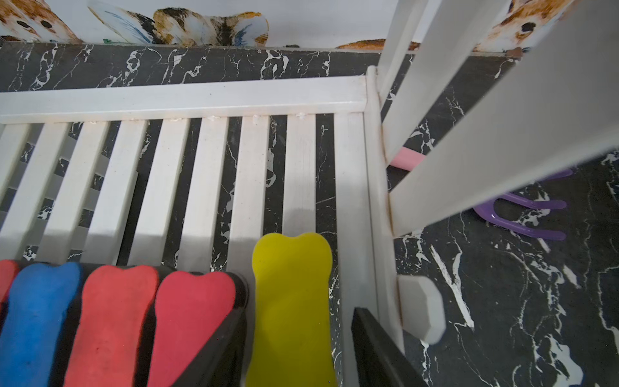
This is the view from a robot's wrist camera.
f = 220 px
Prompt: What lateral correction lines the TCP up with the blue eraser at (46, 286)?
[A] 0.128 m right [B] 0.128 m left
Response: [B] 0.128 m left

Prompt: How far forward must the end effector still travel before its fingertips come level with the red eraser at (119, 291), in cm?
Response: 1.1 cm

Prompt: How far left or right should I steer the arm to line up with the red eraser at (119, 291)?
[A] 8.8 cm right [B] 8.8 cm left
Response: [B] 8.8 cm left

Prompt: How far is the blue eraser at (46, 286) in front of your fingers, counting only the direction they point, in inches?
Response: 0.6 in

